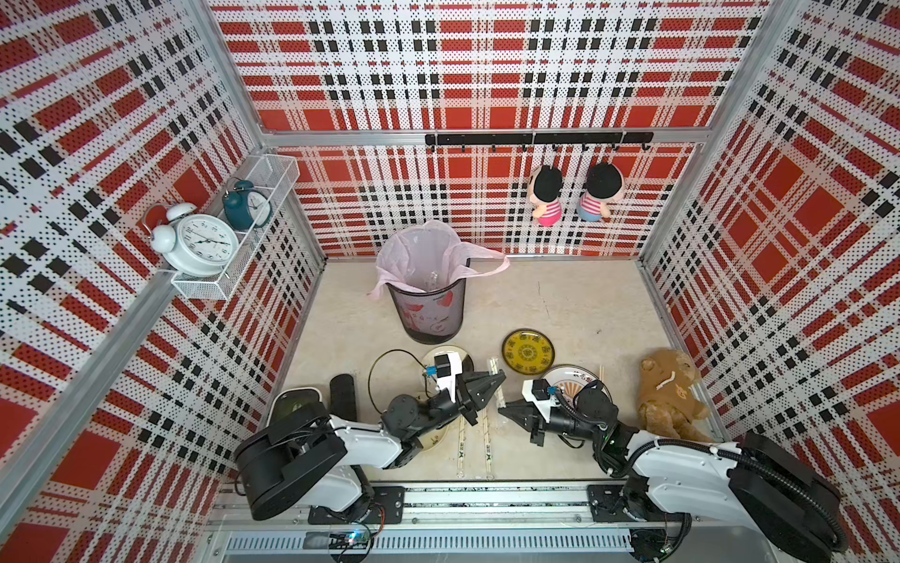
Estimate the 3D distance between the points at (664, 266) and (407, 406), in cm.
100.9
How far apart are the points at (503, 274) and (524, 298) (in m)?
0.34
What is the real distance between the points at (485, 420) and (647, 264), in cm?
85.2
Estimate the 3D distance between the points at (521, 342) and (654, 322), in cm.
43.6
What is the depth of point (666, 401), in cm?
79.9
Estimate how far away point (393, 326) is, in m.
1.06
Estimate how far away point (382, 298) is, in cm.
85.7
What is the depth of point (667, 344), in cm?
100.6
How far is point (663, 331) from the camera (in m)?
1.04
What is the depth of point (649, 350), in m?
1.02
